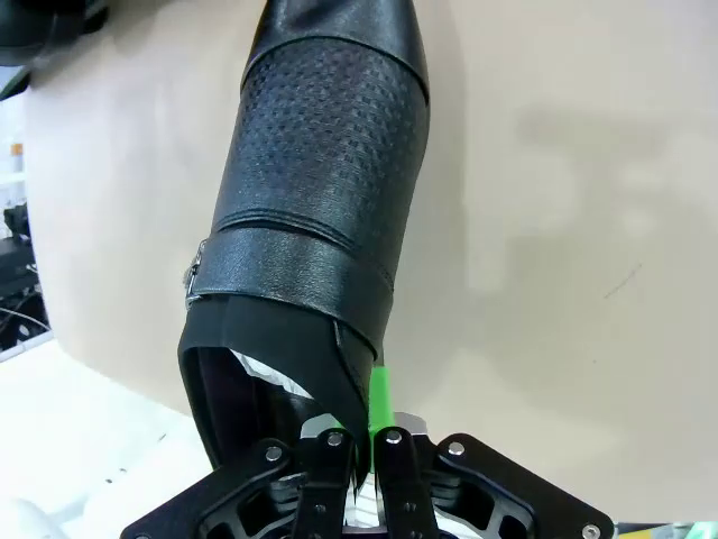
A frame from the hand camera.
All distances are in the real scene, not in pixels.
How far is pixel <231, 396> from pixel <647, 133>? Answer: 22.6 centimetres
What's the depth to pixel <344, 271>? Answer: 11.9 centimetres
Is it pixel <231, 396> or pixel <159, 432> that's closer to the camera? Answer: Pixel <231, 396>
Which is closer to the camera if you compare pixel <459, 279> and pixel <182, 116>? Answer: Pixel <459, 279>
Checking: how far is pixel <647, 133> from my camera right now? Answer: 15.9 centimetres
